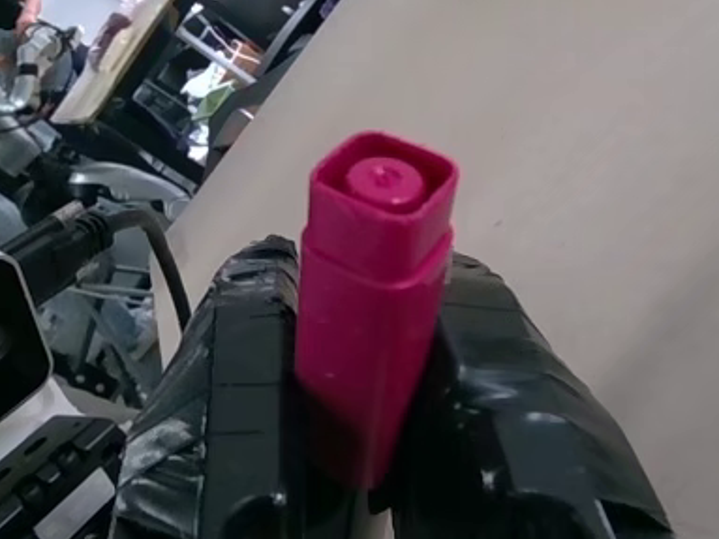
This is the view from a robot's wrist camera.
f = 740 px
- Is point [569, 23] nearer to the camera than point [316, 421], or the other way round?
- point [316, 421]
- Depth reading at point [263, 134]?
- approx. 60 centimetres
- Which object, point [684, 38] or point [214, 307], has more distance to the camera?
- point [684, 38]
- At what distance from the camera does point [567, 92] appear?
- approx. 30 centimetres
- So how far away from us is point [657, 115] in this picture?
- approx. 26 centimetres
